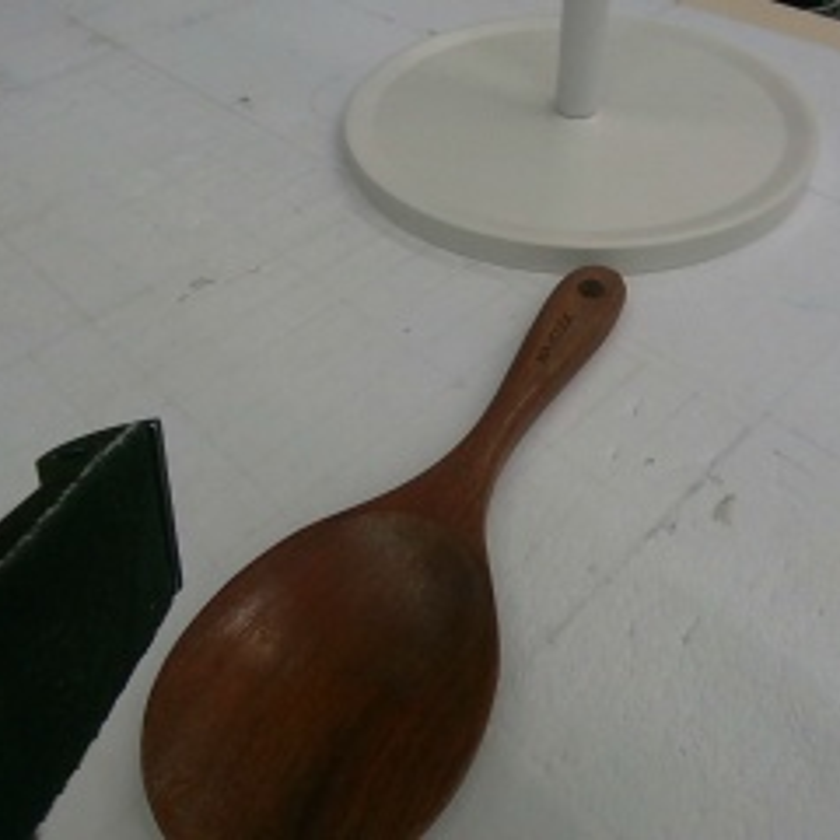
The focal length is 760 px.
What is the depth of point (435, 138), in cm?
32.2
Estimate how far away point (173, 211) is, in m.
0.314
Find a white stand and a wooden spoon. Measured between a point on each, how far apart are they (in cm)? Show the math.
White stand: at (554, 166), depth ≈ 30.9 cm
Wooden spoon: at (320, 698), depth ≈ 15.8 cm
Offset in the image plane ≈ 17.6 cm
Depth offset = 30.9 - 15.8 = 15.1 cm
Straight-line distance = √(offset in the image plane² + depth offset²) = √(17.6² + 15.1²) = 23.2 cm
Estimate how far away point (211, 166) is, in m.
0.338
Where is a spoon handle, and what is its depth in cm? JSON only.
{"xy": [568, 330], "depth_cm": 24.1}
